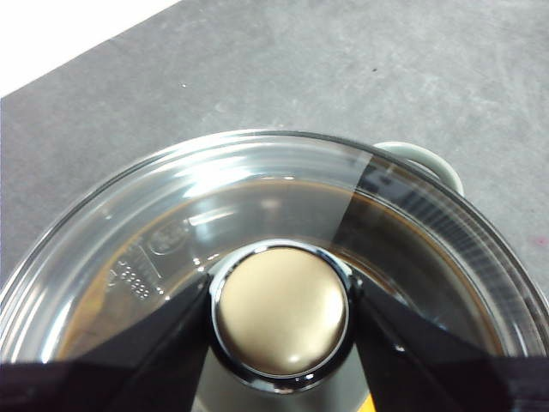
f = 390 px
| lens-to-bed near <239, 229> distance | bed not found |
| lid pixel | <171, 249> |
| distance camera to the point at <261, 291> | 11.2 centimetres |
| knob pixel | <281, 311> |
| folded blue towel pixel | can't see any folded blue towel |
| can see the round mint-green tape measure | 0 |
